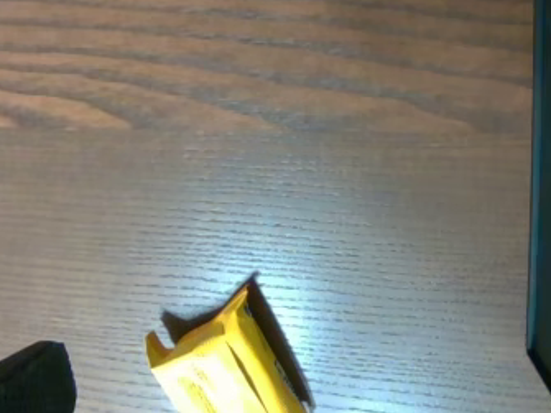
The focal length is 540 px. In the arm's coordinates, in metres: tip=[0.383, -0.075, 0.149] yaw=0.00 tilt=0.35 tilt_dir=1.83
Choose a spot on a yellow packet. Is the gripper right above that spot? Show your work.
Yellow packet: at (227, 379)
Where the gripper would land: (343, 213)
Offset right in the image ≈ -0.050 m
Offset up in the image ≈ -0.073 m
Image right, in the arm's axes = (cos(yaw), sin(yaw)) = (cos(0.00), sin(0.00)) = (1.000, 0.000)
Image up, in the arm's axes = (-sin(yaw), cos(yaw)) = (0.000, 1.000)
Move = offset right · image right + offset up · image up = -0.050 · (1.000, 0.000) + (-0.073) · (0.000, 1.000) = (-0.050, -0.073) m
Target = tip + move = (0.383, -0.075) + (-0.050, -0.073) = (0.333, -0.148) m
Distance to move = √((-0.050)² + (-0.073)²) = 0.088 m
Lined up (within 0.02 m)? 0.088 ≥ 0.02, so no
